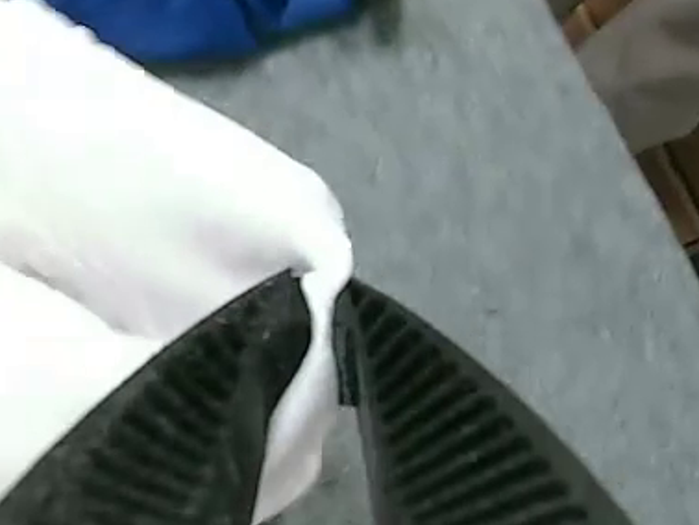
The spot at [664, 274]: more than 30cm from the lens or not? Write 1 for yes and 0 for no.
1

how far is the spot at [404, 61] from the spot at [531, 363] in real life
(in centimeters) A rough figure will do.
19cm.

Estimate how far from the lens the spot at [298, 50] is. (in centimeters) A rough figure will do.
47cm.

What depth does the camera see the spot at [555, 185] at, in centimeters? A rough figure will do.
51cm.

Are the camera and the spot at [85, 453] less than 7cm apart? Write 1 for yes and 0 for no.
0

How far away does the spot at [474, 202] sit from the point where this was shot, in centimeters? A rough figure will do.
48cm.

